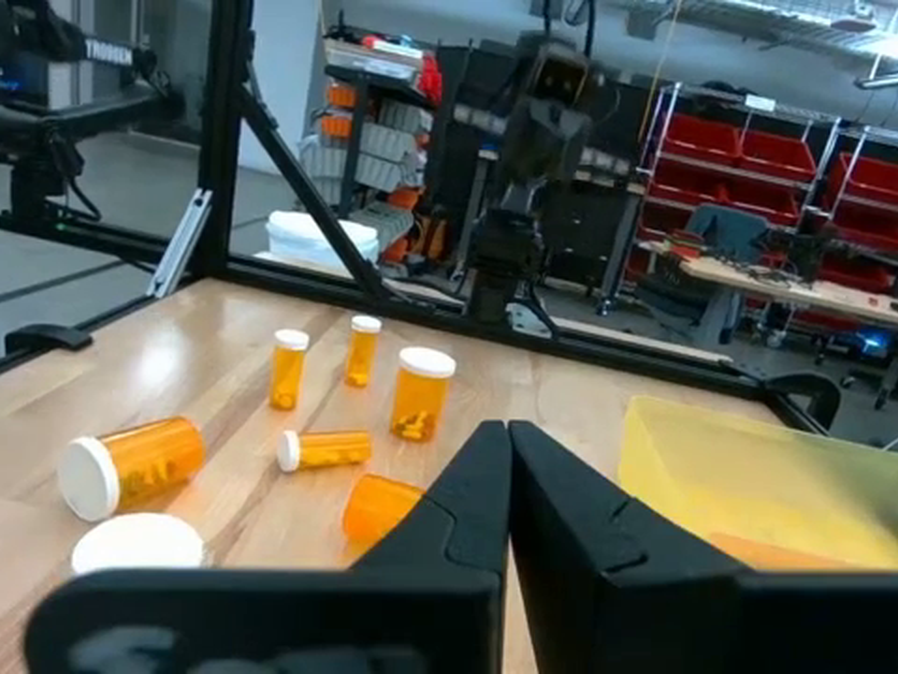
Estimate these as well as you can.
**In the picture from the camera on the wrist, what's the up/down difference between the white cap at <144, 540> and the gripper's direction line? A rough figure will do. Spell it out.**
Down: four inches

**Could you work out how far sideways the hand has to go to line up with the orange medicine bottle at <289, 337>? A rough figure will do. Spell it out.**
Left: five inches

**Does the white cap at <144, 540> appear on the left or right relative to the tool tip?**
Left

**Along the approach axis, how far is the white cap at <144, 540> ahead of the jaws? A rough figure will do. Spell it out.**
Four inches

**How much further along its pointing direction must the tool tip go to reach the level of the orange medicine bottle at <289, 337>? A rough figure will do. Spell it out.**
Fourteen inches

